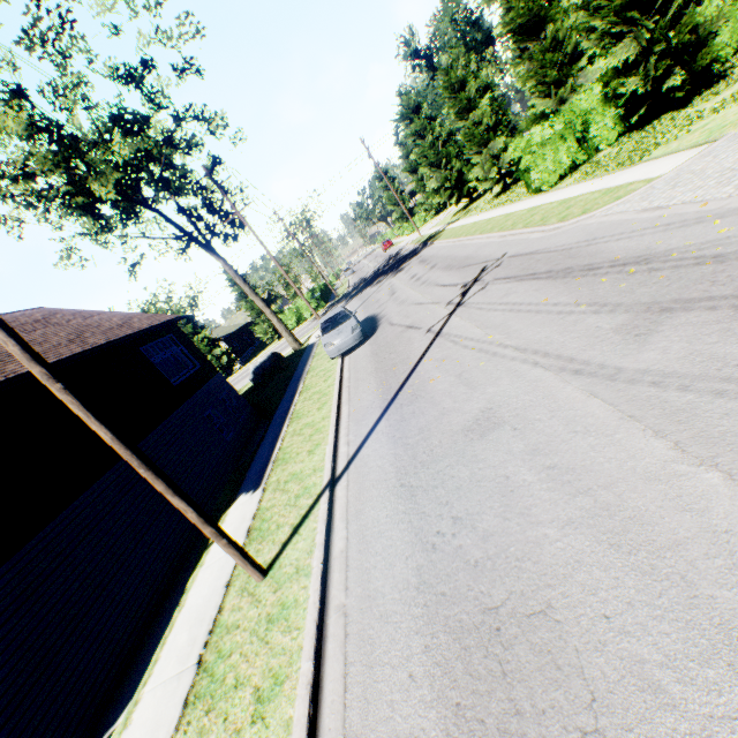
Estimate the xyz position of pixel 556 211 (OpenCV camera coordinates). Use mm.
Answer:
(6891, -5789, 13570)

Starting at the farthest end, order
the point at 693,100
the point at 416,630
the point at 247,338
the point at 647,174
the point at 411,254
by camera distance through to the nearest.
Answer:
the point at 247,338, the point at 411,254, the point at 693,100, the point at 647,174, the point at 416,630

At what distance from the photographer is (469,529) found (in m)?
4.32

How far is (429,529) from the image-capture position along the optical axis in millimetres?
4715

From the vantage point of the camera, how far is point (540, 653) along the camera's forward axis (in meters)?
2.91

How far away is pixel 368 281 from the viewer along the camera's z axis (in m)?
37.8

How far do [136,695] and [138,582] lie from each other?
5.00 metres

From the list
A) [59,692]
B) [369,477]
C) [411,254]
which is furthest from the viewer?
[411,254]

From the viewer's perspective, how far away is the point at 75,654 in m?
7.69

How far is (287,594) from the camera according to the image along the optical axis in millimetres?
5219

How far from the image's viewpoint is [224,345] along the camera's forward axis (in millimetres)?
50562

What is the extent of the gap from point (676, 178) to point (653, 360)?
7552mm

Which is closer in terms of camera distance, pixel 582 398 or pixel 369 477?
pixel 582 398

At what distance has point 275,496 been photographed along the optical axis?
824 cm

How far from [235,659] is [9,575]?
6.25m

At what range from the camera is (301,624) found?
4.59m

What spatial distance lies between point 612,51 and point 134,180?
2365cm

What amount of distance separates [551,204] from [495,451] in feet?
45.1

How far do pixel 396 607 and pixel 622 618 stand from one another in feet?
7.24

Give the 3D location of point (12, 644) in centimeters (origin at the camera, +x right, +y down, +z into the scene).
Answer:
(-675, 520, 698)

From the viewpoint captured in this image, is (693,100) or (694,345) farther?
(693,100)

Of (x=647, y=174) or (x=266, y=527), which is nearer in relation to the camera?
(x=266, y=527)

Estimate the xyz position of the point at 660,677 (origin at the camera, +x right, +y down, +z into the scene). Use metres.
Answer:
(1.89, 2.01, 2.40)
